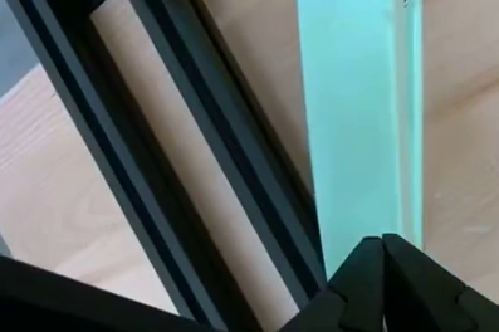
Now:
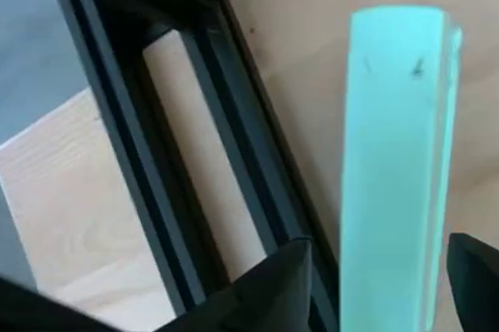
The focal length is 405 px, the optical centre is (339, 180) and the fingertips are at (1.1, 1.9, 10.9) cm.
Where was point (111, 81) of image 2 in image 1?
[59, 48]
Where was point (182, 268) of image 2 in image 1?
[164, 239]
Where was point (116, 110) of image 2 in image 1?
[70, 80]
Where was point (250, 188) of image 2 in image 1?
[220, 145]
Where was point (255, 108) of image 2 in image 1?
[215, 61]
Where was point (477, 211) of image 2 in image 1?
[458, 138]
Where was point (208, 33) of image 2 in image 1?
out of view
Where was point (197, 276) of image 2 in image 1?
[179, 242]
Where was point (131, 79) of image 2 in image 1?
[79, 44]
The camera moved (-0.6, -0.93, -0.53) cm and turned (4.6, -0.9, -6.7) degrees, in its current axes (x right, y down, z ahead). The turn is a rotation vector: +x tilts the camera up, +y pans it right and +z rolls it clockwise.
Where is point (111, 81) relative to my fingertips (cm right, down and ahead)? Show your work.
Match in image 1: (59, 48)
Lens distortion: small
With the camera's turn undone = (59, 48) rotated by (-4.6, 0.9, 6.7) degrees = (90, 54)
Parallax in y = 54 - 81 = -27 px
Pixels from centre = 54 - 180 = -126 px
Depth = (focal length × move down - pixels from centre × move ahead) / parallax = (405 × (-0.93) - (-126) × (-0.53)) / (-27) = (-376.65 - 66.78) / (-27) = -443.43 / (-27) = 16.4 cm
Right of the camera = (x - centre x) × depth / focal length = (111 - 339) × 16.4 / 405 = -9.2 cm
Down from the camera = (y - centre y) × depth / focal length = (81 - 180) × 16.4 / 405 = -4.0 cm
From the fingertips = (right, down, depth) - fingertips = (-9.2, -4.0, 16.4) - (1.1, 1.9, 10.9) = (-10.3, -5.9, 5.5) cm
Between the fingers? no
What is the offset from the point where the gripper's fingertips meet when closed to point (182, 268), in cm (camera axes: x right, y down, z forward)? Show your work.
Match in image 1: (164, 239)
Lens distortion: small
With the camera's turn undone = (164, 239) rotated by (-4.6, 0.9, 6.7) degrees = (162, 251)
Parallax in x = 162 - 182 = -20 px
Pixels from centre = 162 - 339 = -177 px
Depth = (focal length × move right - pixels from centre × move ahead) / parallax = (405 × (-0.6) - (-177) × (-0.53)) / (-20) = (-243 - 93.81) / (-20) = -336.81 / (-20) = 16.8 cm
Right of the camera = (x - centre x) × depth / focal length = (182 - 339) × 16.8 / 405 = -6.5 cm
Down from the camera = (y - centre y) × depth / focal length = (268 - 180) × 16.8 / 405 = 3.7 cm
From the fingertips = (right, down, depth) - fingertips = (-6.5, 3.7, 16.8) - (1.1, 1.9, 10.9) = (-7.6, 1.8, 5.9) cm
Between the fingers? no
